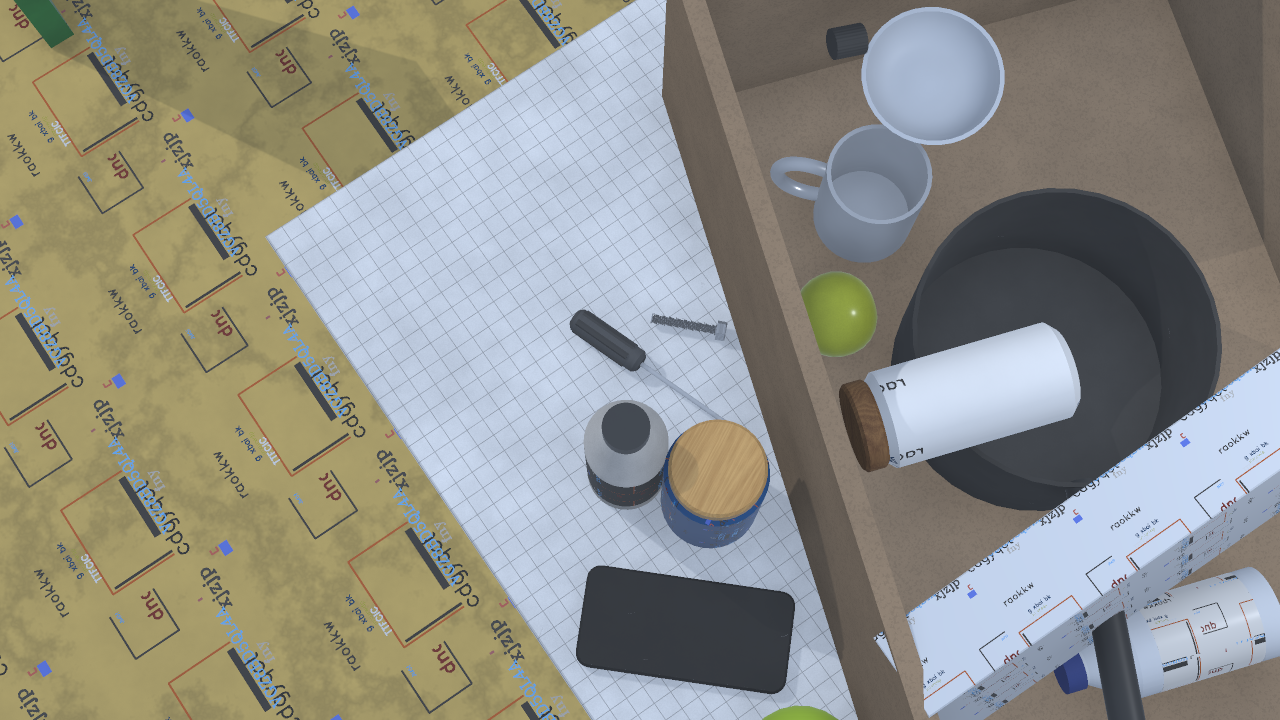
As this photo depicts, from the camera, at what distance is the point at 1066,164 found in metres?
1.264

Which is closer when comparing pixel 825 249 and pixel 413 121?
pixel 825 249

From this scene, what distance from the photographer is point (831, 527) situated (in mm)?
1054

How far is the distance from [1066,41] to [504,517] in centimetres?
54.6

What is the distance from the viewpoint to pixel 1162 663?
3.672 feet

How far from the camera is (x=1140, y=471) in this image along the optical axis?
952mm

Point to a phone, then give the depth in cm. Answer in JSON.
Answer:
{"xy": [686, 629], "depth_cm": 117.6}

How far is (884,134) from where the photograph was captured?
118.6 cm

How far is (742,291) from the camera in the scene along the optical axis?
1148 millimetres

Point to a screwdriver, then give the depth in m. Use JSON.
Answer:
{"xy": [620, 349], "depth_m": 1.212}

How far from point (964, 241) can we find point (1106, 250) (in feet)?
0.346

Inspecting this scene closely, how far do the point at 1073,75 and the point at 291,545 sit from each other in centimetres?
122.7

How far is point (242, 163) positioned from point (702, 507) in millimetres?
1358

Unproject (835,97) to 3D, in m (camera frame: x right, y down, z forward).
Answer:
(0.145, -0.194, 1.276)

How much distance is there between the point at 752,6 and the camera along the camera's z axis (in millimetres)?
1137

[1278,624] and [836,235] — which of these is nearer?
[1278,624]

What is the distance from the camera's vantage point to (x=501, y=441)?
3.986 feet

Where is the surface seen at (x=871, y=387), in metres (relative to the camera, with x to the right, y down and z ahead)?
(0.141, 0.017, 1.055)
